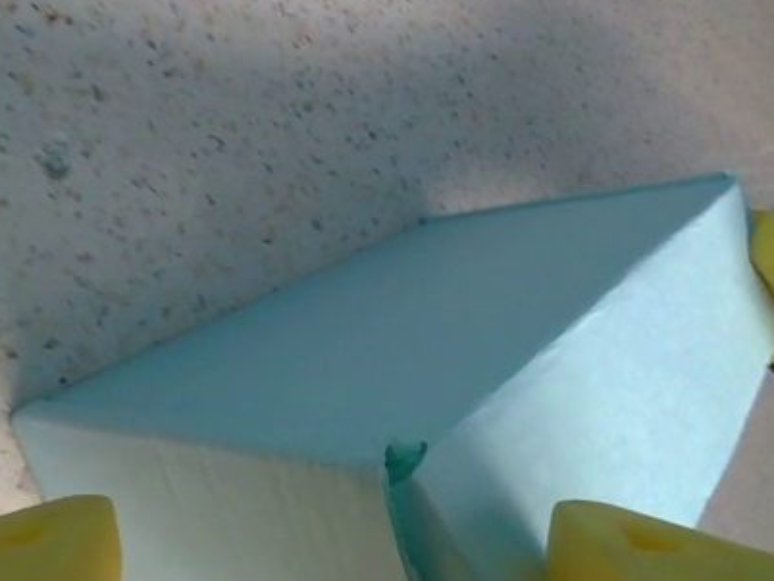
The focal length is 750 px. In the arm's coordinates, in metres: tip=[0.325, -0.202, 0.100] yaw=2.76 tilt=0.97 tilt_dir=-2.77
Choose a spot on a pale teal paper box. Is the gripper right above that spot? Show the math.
Pale teal paper box: pixel (334, 466)
Going straight down, the gripper lands at: (329, 537)
Offset right in the image ~ -0.003 m
Offset up in the image ~ 0.010 m
Image right, in the arm's axes = (cos(yaw), sin(yaw)) = (cos(2.76), sin(2.76)) = (-0.928, 0.372)
Image up, in the arm's axes = (-sin(yaw), cos(yaw)) = (-0.372, -0.928)
Move = offset right * image right + offset up * image up = -0.003 * (-0.928, 0.372) + 0.010 * (-0.372, -0.928) = (-0.001, -0.010) m
Goal = tip + move = (0.325, -0.202) + (-0.001, -0.010) = (0.324, -0.212) m
Length of the move = sqrt((-0.001)**2 + (-0.010)**2) = 0.010 m
Lined up (within 0.02 m)? 0.010 < 0.02, so yes
